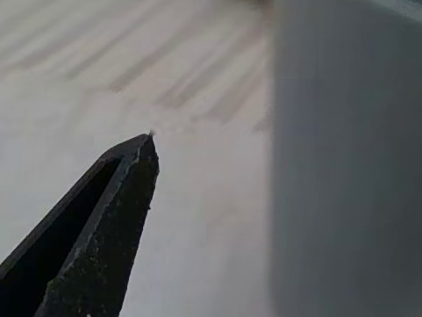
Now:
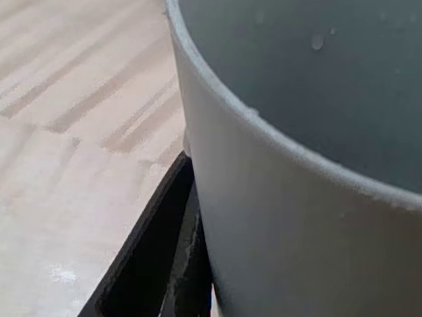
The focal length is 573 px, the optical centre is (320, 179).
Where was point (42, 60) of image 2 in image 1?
[96, 32]
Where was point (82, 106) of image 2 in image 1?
[136, 70]
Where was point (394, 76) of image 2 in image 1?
out of view
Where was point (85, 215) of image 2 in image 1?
hidden
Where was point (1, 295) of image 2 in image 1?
hidden
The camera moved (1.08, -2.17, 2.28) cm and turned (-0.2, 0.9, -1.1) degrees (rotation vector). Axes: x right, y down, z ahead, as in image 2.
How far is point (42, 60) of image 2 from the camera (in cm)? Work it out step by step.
Match in image 1: (96, 32)
Lens distortion: small
Without the rotation = (96, 32) rotated by (0.2, -0.9, 1.1) degrees = (88, 25)
Disparity in x = 88 - 42 = 46 px
Pixels from centre = 88 - 320 = -232 px
Depth = (focal length · move right - pixels from centre · move ahead) / disparity = (573 · 1.08 - (-232) · 2.28) / 46 = (618.84 - (-528.96)) / 46 = 1147.8 / 46 = 25.0 cm
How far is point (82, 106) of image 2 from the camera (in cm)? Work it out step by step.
Match in image 1: (136, 70)
Lens distortion: small
Without the rotation = (136, 70) rotated by (0.2, -0.9, 1.1) degrees = (128, 64)
Disparity in x = 128 - 82 = 46 px
Pixels from centre = 128 - 320 = -192 px
Depth = (focal length · move right - pixels from centre · move ahead) / disparity = (573 · 1.08 - (-192) · 2.28) / 46 = (618.84 - (-437.76)) / 46 = 1056.6 / 46 = 23.0 cm
